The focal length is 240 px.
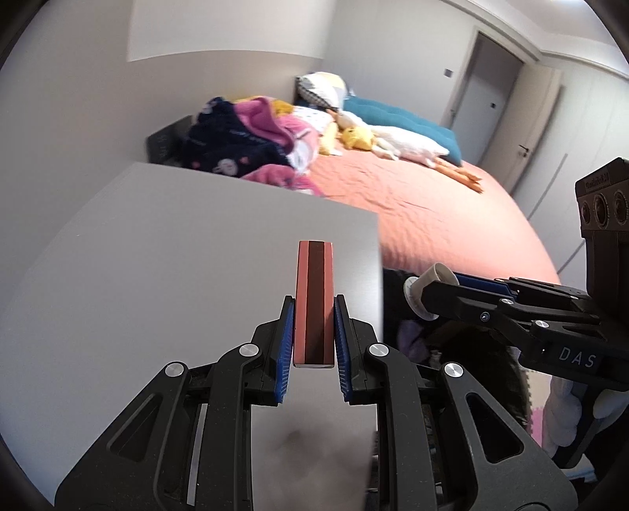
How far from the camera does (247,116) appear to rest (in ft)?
1.592

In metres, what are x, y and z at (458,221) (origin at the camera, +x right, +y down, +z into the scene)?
(0.694, -0.144, 1.020)

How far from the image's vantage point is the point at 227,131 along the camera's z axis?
465mm

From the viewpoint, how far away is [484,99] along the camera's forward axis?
8.767ft

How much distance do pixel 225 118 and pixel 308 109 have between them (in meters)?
1.206

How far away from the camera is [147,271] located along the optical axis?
0.227 meters

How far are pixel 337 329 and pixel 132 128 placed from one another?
0.514 meters

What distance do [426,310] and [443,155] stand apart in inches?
64.65

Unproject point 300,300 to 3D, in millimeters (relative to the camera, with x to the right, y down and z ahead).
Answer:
(-7, 23, 112)

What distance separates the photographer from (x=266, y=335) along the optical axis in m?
0.091

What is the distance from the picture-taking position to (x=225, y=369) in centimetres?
6.7

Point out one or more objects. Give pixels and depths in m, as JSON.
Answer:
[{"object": "grey tabletop", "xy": [177, 275], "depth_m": 0.235}, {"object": "door", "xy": [488, 86], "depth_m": 2.492}, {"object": "thin salmon-pink box", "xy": [314, 302], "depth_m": 0.111}, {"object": "cap", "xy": [425, 276], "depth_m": 0.132}, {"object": "bed", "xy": [432, 219], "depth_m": 0.970}]

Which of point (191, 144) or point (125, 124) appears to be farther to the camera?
point (191, 144)

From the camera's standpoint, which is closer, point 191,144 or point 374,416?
point 374,416

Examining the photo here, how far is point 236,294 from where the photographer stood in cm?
23.7

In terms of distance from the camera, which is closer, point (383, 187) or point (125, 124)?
point (125, 124)

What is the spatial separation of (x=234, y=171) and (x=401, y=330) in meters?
0.511

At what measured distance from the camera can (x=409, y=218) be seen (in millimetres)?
939
